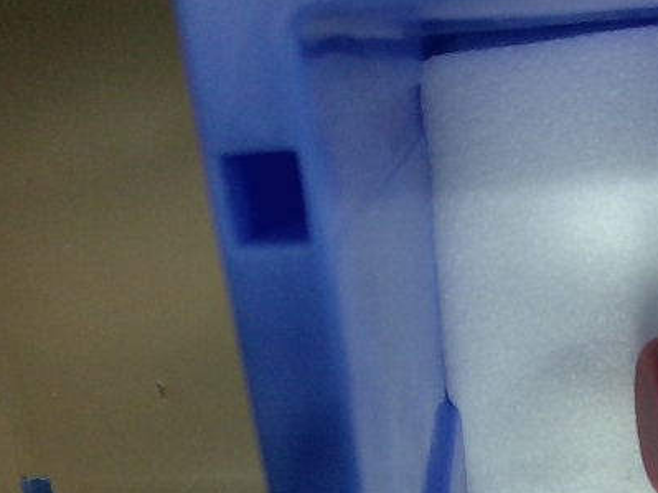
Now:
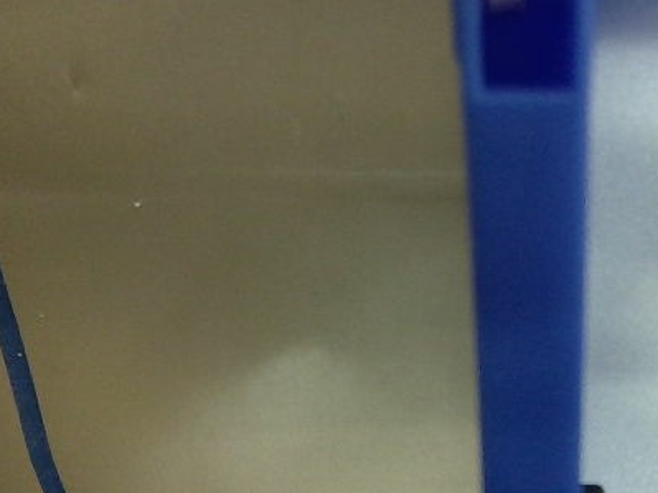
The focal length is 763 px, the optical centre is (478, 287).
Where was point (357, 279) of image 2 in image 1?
out of view
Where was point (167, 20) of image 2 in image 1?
hidden
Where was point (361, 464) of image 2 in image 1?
out of view
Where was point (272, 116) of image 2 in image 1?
hidden
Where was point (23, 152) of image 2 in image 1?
[107, 457]
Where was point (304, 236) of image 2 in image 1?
out of view
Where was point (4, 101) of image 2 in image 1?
[90, 408]
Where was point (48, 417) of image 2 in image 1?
out of view
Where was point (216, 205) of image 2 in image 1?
out of view
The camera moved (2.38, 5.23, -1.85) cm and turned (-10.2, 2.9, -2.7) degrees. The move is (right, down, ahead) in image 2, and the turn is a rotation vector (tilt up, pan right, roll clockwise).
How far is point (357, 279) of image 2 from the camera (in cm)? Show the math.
Same point in image 1: out of view, so can't triangulate
Depth by eye ~ 28.7 cm
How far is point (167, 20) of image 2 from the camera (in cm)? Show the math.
Same point in image 1: hidden, so can't triangulate
Depth by eye ~ 24.5 cm
